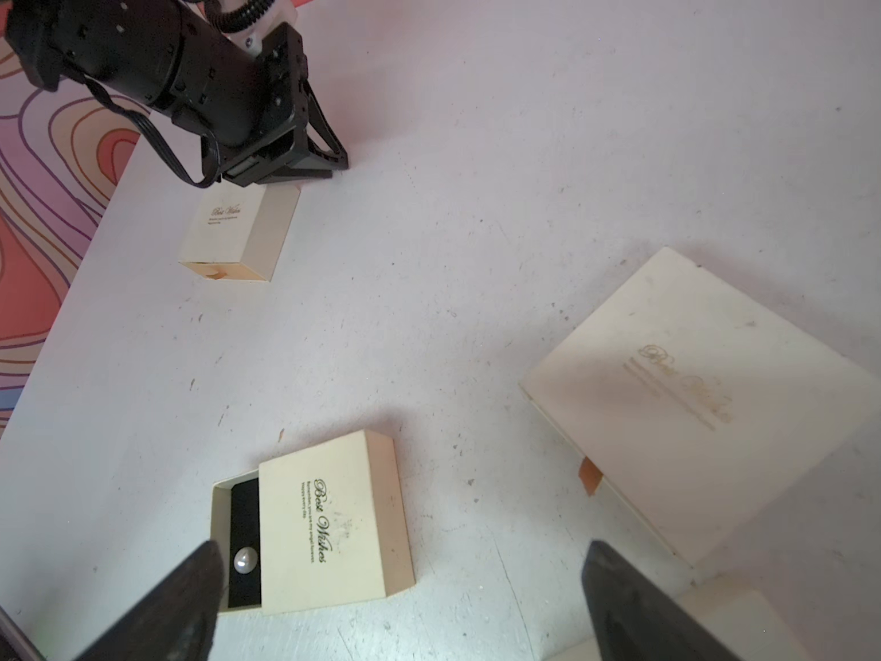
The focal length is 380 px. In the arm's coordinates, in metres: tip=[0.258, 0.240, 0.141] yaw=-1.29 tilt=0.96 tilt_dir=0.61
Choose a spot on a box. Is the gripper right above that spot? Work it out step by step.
Box: pixel (331, 536)
Spot straight below the gripper: (507, 547)
Gap right in the picture ≈ -0.091 m
Gap up in the picture ≈ 0.004 m
Picture right, in the arm's axes = (cos(yaw), sin(yaw)) = (cos(-1.29), sin(-1.29)) = (0.277, -0.961)
Picture up, in the arm's axes = (-sin(yaw), cos(yaw)) = (0.961, 0.277)
Move = gap right × picture right + gap up × picture up = -0.091 × (0.277, -0.961) + 0.004 × (0.961, 0.277) = (-0.021, 0.089) m
Goal = tip + move = (0.258, 0.240) + (-0.021, 0.089) = (0.237, 0.329) m
Length of the move = √((-0.021)² + 0.089²) = 0.091 m
Lined up (within 0.02 m)? 0.091 ≥ 0.02, so no
